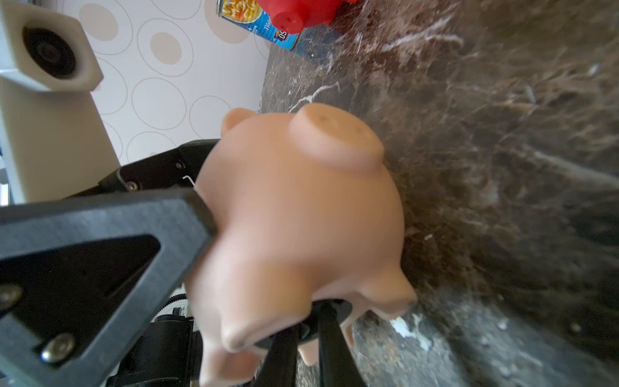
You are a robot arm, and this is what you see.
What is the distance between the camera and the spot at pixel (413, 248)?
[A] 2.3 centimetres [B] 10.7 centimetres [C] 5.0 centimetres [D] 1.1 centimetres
B
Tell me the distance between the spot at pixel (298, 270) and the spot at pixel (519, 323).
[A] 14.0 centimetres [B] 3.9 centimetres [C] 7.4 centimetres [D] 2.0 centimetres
C
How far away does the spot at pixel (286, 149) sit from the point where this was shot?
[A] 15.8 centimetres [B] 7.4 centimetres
B
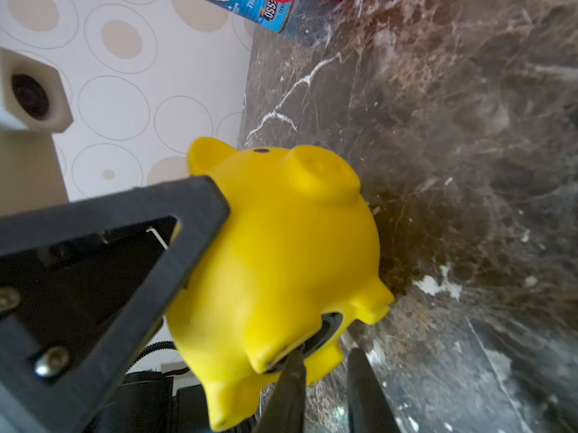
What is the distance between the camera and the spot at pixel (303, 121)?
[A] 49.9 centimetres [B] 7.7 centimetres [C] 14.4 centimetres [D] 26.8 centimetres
D
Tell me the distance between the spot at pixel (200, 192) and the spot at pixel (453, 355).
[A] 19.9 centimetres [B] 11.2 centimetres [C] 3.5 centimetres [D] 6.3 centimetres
B
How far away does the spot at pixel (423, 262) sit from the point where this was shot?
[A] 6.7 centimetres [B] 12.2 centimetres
B
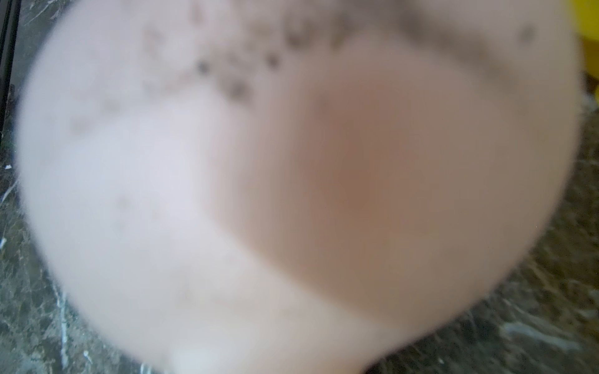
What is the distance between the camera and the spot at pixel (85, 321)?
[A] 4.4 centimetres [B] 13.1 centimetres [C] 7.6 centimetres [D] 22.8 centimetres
B
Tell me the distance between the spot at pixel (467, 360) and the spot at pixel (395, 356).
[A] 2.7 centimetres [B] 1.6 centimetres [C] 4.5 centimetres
A
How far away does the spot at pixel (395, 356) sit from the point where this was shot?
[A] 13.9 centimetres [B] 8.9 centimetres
B
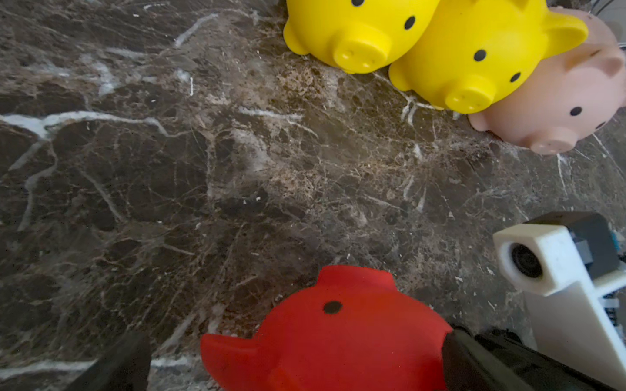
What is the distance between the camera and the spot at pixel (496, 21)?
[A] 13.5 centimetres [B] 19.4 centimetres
B
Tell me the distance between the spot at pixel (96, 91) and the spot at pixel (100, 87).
0.3 centimetres.
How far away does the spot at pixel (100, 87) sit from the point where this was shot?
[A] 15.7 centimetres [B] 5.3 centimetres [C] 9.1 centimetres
A
